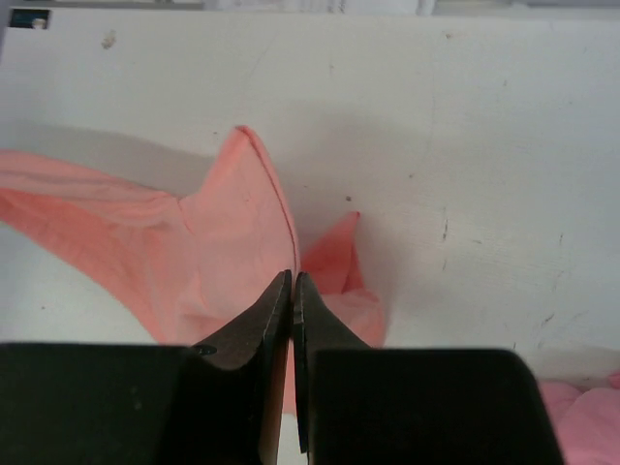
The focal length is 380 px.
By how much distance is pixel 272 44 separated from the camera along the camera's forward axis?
486 millimetres

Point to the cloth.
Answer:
(223, 252)

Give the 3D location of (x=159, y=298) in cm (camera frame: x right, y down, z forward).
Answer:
(-17.3, 6.9, 43.3)

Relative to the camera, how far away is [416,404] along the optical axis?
0.099 feet

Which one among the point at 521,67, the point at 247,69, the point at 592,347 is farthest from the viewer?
the point at 247,69

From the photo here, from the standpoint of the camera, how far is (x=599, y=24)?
1.180 feet

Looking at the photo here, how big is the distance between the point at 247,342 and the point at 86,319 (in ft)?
1.98

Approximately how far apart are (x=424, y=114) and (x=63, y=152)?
1.855 ft

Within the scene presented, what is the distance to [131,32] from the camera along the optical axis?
1.887 ft

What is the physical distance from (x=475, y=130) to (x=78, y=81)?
0.61 m

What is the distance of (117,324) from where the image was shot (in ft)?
1.81

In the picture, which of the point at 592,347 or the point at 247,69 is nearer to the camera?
the point at 592,347

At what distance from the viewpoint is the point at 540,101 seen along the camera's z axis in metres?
0.37

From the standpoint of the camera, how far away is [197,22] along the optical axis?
0.53m

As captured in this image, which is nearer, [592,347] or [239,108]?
[592,347]

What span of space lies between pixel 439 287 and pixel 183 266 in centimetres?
27.5

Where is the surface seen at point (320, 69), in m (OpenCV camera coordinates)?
(0.012, -0.206, 0.460)

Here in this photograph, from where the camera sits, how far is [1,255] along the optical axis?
0.66 metres
